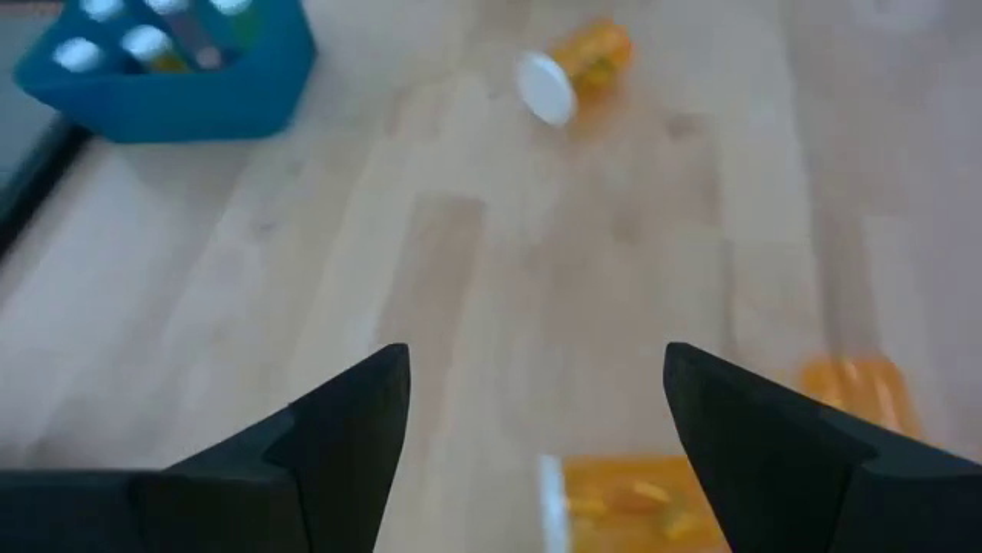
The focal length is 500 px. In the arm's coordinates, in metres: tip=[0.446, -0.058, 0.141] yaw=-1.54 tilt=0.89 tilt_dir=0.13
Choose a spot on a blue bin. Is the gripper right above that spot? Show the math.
Blue bin: pixel (233, 102)
Spot straight below the gripper: (555, 478)
Gap right in the picture ~ -0.207 m
Gap up in the picture ~ 0.241 m
Picture right, in the arm's axes = (cos(yaw), sin(yaw)) = (cos(-1.54), sin(-1.54)) = (0.031, -1.000)
Picture up, in the arm's axes = (-sin(yaw), cos(yaw)) = (1.000, 0.031)
Move = gap right * picture right + gap up * picture up = -0.207 * (0.031, -1.000) + 0.241 * (1.000, 0.031) = (0.235, 0.214) m
Goal = tip + move = (0.446, -0.058) + (0.235, 0.214) = (0.681, 0.156) m
Length of the move = sqrt(0.235**2 + 0.214**2) = 0.318 m
Lined up (within 0.02 m)? 0.318 >= 0.02, so no
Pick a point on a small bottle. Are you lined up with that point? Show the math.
Small bottle: pixel (568, 76)
Spot straight below the gripper: (555, 478)
Gap right in the picture ~ 0.022 m
Gap up in the picture ~ 0.227 m
Picture right, in the arm's axes = (cos(yaw), sin(yaw)) = (cos(-1.54), sin(-1.54)) = (0.031, -1.000)
Picture up, in the arm's axes = (-sin(yaw), cos(yaw)) = (1.000, 0.031)
Move = gap right * picture right + gap up * picture up = 0.022 * (0.031, -1.000) + 0.227 * (1.000, 0.031) = (0.228, -0.015) m
Goal = tip + move = (0.446, -0.058) + (0.228, -0.015) = (0.674, -0.073) m
Length of the move = sqrt(0.228**2 + (-0.015)**2) = 0.228 m
Lined up (within 0.02 m)? 0.228 >= 0.02, so no
